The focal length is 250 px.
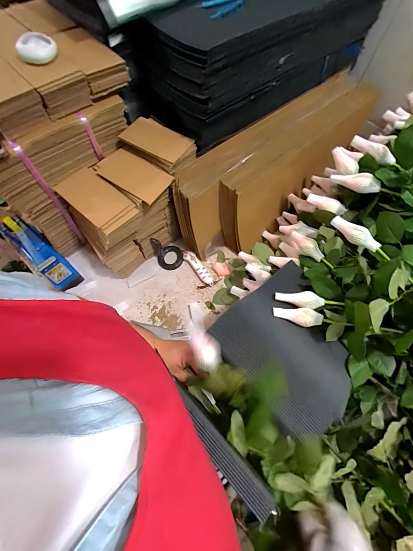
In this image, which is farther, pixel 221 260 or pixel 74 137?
pixel 221 260

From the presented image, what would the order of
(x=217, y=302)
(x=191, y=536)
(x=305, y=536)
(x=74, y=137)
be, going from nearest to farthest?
(x=191, y=536), (x=305, y=536), (x=74, y=137), (x=217, y=302)

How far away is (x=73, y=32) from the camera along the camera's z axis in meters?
0.47

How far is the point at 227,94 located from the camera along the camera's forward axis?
0.47 metres

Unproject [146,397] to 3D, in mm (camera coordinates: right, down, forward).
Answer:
(-53, 107, 220)

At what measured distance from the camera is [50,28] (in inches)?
17.98

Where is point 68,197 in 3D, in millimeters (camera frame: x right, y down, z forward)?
(-268, -150, 486)

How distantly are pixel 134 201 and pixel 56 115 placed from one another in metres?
0.18

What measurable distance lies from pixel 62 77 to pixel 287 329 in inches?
21.22

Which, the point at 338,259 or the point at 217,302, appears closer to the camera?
the point at 338,259

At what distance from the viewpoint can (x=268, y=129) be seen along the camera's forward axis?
0.58m

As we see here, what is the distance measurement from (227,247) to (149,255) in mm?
211

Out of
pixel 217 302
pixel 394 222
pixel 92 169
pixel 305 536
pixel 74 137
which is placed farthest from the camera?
pixel 217 302

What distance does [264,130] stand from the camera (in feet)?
1.90

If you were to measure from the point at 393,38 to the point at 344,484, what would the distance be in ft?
3.44

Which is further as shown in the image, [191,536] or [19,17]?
[19,17]

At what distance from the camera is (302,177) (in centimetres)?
70.5

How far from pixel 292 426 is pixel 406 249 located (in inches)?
12.91

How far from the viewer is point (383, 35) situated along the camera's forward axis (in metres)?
0.68

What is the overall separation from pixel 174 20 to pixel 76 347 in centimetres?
54.3

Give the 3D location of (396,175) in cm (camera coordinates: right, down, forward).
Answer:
(34.8, -18.3, 46.1)

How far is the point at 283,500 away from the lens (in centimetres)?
37.3

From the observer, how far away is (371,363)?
0.42m
